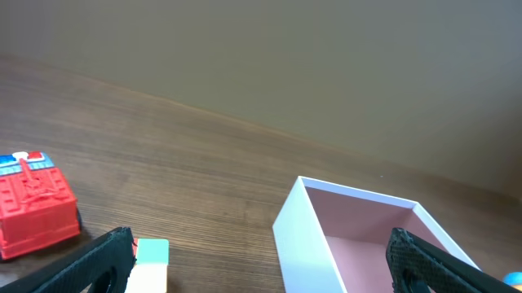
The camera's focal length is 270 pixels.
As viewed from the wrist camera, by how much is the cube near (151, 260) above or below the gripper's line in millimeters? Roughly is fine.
103 millimeters down
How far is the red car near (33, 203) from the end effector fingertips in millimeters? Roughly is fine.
About 203 millimeters
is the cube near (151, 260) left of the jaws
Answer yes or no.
Yes
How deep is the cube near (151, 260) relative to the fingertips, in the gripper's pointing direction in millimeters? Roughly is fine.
About 79 millimeters
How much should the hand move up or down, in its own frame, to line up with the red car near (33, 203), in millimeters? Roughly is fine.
54 millimeters down
